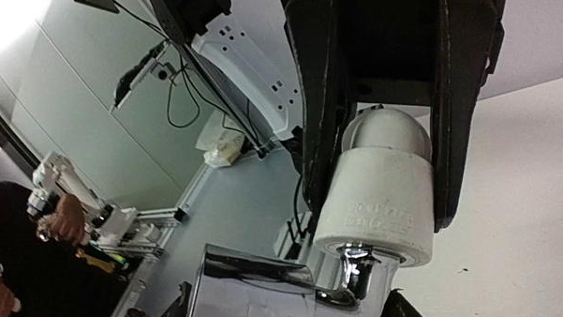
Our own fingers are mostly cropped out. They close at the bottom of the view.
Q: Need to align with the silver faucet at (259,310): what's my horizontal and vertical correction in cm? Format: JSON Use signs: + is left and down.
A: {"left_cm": 0.9, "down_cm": -2.2}
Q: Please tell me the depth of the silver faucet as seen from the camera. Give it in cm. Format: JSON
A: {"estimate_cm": 7.0}
